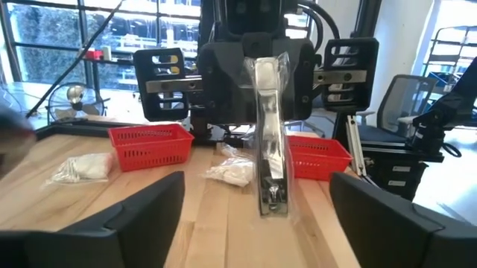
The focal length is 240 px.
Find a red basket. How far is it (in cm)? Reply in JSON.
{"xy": [151, 146], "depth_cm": 46.1}
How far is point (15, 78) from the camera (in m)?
4.263
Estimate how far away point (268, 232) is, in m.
0.328
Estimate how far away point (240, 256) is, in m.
0.285
